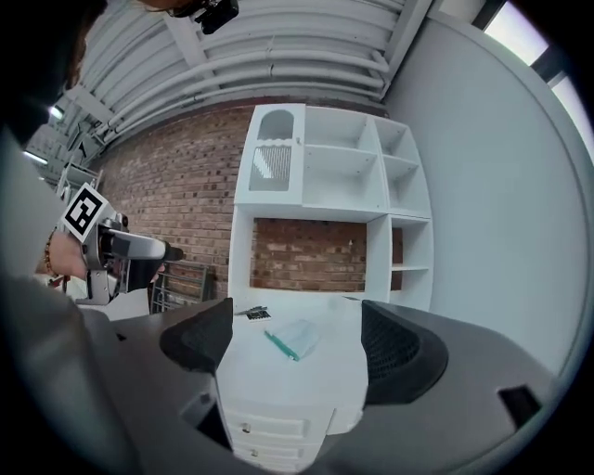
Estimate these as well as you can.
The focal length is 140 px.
Looking through the camera, the point at (245, 123) is about 100.0 centimetres away.
The distance from the camera to the point at (291, 292) is 76.5 centimetres.
The straight-line distance between the point at (187, 269) and the point at (259, 217) is 67.1 centimetres.
Of the point at (277, 213) and the point at (259, 217), the more distant from the viewpoint is the point at (259, 217).
Relative to the camera, the point at (374, 226) sits at a depth of 70.9 centimetres.
Looking through the camera, the point at (187, 269) is about 85.5 centimetres away.
The point at (211, 134) has a depth from the camera of 98.9 centimetres.
